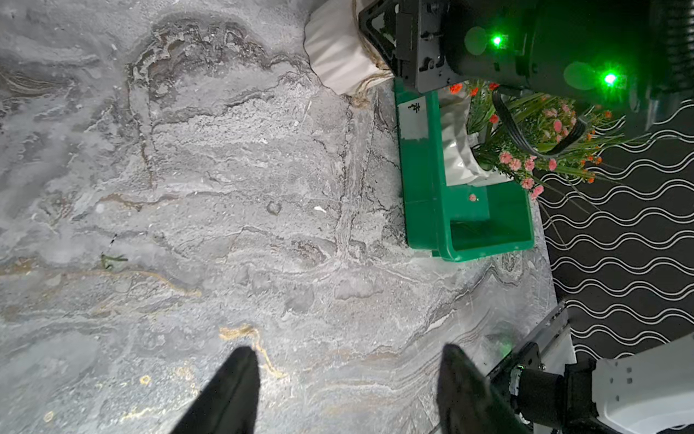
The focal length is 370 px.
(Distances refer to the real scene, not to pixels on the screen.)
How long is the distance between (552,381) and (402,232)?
0.994ft

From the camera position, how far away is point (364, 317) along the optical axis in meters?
0.376

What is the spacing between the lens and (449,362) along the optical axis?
0.317 ft

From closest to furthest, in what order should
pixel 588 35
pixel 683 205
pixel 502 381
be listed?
pixel 588 35 < pixel 502 381 < pixel 683 205

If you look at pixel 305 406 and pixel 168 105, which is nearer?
pixel 168 105

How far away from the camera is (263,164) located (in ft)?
0.998

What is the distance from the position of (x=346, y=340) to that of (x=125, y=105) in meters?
0.257

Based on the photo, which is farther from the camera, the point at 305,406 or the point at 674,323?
the point at 674,323

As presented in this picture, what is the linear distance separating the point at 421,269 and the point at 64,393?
34.0cm

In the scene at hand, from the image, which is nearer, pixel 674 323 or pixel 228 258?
pixel 228 258

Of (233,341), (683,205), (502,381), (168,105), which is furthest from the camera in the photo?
(683,205)

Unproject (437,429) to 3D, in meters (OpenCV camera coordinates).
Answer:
(0.102, 0.218, 0.447)

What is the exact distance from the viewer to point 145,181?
0.242 metres

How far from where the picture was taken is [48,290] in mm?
208

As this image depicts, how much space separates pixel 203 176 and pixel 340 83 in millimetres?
160

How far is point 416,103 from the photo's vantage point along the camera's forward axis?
16.41 inches

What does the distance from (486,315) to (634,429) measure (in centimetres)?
18.5

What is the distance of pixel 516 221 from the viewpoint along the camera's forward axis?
1.824ft

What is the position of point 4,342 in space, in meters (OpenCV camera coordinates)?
(-0.171, 0.058, 0.196)

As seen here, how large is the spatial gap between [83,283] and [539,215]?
2.522 ft

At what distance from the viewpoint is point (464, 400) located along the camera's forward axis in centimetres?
8.5

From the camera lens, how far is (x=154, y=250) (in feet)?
0.804

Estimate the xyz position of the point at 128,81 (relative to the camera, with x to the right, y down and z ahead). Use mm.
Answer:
(-146, -85, 236)
